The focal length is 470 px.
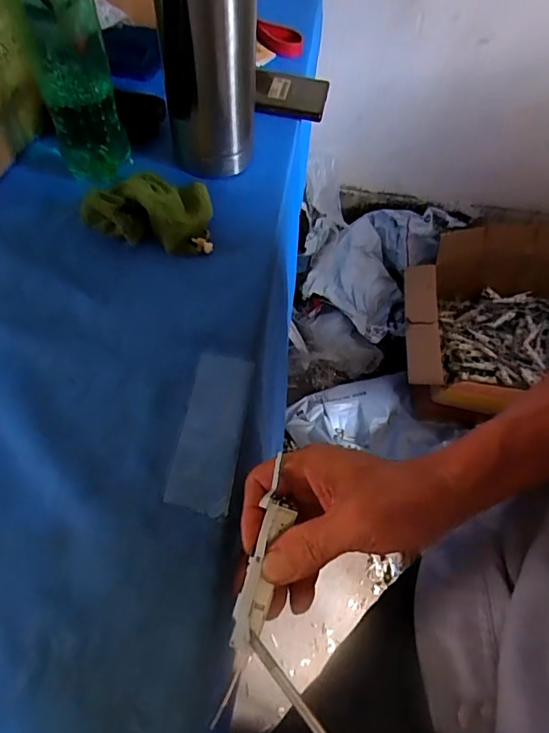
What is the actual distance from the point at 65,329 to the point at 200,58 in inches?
9.46

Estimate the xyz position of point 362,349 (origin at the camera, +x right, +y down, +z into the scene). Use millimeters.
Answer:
(192, -36, 1016)

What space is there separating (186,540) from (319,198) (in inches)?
30.10

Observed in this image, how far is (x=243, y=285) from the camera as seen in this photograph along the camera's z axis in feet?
1.292

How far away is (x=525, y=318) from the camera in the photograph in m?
0.990

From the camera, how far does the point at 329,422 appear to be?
100.3cm

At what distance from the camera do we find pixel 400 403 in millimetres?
1012

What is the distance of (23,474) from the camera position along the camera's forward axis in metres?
0.295

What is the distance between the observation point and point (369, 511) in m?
0.264

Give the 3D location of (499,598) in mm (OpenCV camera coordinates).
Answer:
(147, 151, 304)

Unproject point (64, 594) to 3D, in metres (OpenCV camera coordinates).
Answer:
(-0.119, 0.129, 0.264)

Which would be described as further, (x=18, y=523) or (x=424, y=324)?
(x=424, y=324)

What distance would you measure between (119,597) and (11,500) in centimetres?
9.2

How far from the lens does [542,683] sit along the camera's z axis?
0.856 ft

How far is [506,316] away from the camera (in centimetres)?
99.6

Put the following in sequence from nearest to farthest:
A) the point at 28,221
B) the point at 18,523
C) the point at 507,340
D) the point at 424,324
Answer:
the point at 18,523 → the point at 28,221 → the point at 424,324 → the point at 507,340

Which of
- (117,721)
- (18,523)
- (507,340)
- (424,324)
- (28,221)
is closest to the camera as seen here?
(117,721)

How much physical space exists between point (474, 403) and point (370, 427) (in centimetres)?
22.2

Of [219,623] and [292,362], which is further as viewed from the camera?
[292,362]

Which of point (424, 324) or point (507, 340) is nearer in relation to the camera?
point (424, 324)

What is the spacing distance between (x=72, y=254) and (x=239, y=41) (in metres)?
0.218

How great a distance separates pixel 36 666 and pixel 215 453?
0.489ft

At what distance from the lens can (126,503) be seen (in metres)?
0.292
